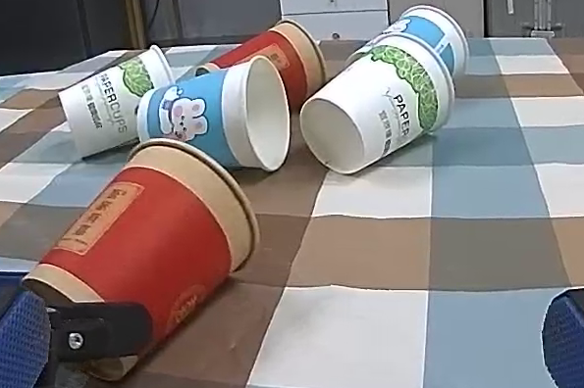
Question: If y increases upward from the bottom of the image, is the y of the red cup at (172, 227) minus the y of the small white cup at (391, 94) negative or positive?
A: negative B: positive
Answer: A

Question: Suppose a bug flipped the camera feed horizontally. Would the red cup at (172, 227) then show up to the right or left of the small white cup at (391, 94)?
A: left B: right
Answer: B

Question: Copying the photo's arrangement of the small white cup at (391, 94) and the red cup at (172, 227) onto a shelf, which side would the small white cup at (391, 94) occupy, left or right?
A: left B: right
Answer: B

